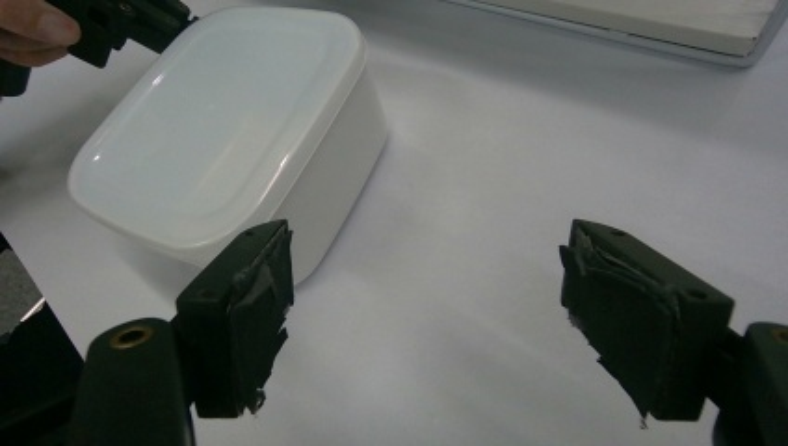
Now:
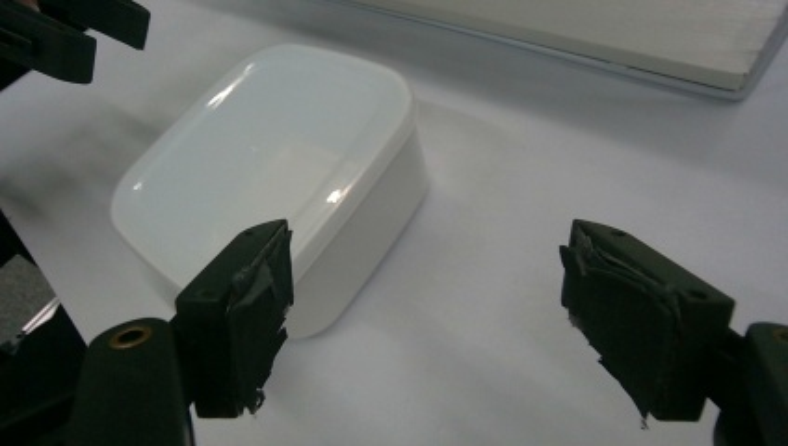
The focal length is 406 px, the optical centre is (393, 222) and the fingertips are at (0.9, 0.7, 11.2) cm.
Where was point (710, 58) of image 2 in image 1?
[717, 22]
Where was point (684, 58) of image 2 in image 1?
[688, 23]
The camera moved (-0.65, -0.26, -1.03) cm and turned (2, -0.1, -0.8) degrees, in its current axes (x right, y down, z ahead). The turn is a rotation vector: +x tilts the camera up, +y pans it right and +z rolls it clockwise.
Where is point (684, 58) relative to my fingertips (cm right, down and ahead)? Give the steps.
Same point in image 1: (688, 23)
Lens distortion: small
With the camera's turn undone = (688, 23) rotated by (-2, 0.1, 0.8) degrees = (687, 44)
Parallax in y = 44 - 58 = -14 px
Pixels from centre = 44 - 222 = -178 px
Depth = (focal length * move down - pixels from centre * move ahead) / parallax = (406 * (-0.26) - (-178) * (-1.03)) / (-14) = (-105.56 - 183.34) / (-14) = -288.9 / (-14) = 20.6 cm
Right of the camera ~ 15.0 cm
Down from the camera ~ -8.4 cm
From the fingertips = (right, down, depth) - fingertips = (15.0, -8.4, 20.6) - (0.9, 0.7, 11.2) = (14.1, -9.1, 9.4) cm
Between the fingers? no
